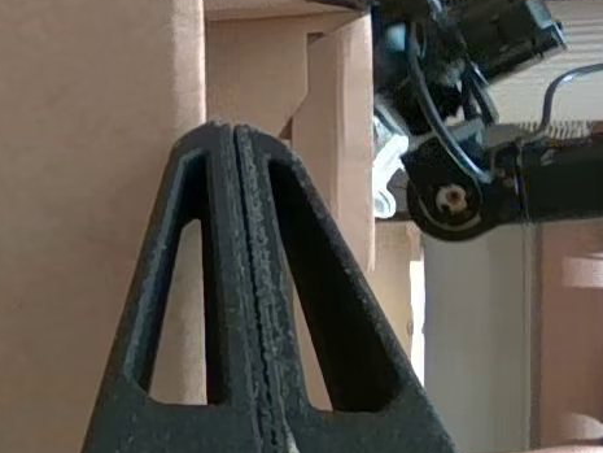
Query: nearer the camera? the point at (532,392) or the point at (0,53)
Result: The point at (0,53).
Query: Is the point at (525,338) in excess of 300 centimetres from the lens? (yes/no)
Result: No.
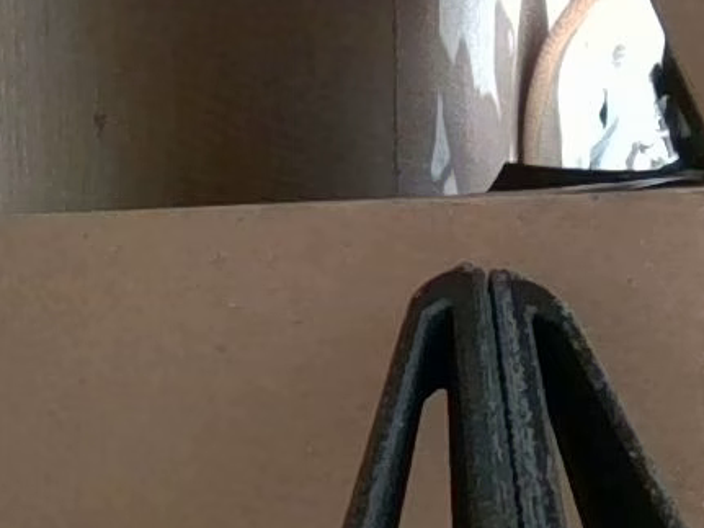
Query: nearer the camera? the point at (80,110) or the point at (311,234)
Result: The point at (311,234).
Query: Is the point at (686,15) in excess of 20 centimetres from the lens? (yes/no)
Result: No.
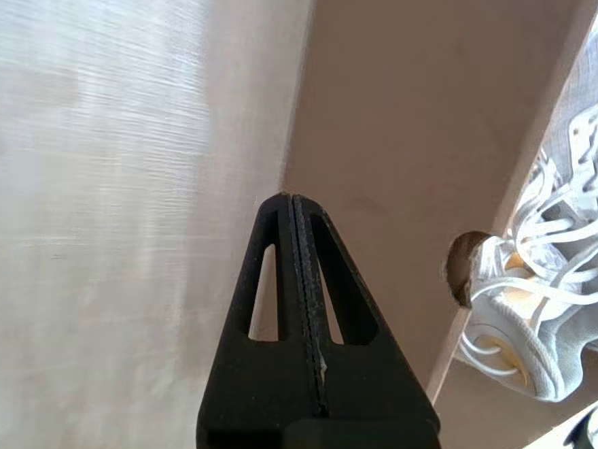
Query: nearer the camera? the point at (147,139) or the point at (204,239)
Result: The point at (147,139).
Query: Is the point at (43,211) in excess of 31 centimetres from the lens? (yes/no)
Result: No.
